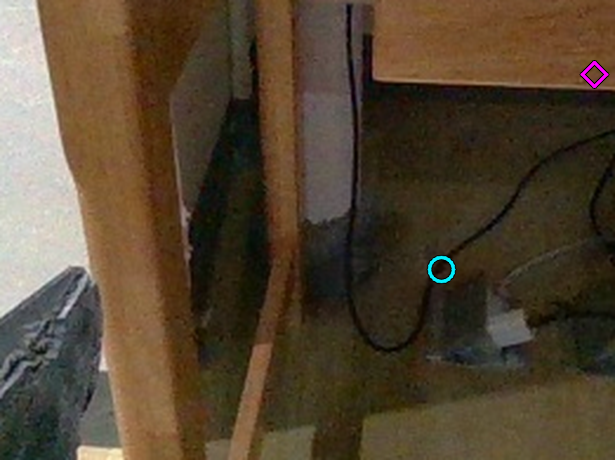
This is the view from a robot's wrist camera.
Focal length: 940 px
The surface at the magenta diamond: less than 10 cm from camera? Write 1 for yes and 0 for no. 0
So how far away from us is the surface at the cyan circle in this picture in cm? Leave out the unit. 127.2
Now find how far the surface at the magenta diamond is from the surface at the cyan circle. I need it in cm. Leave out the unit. 92.9
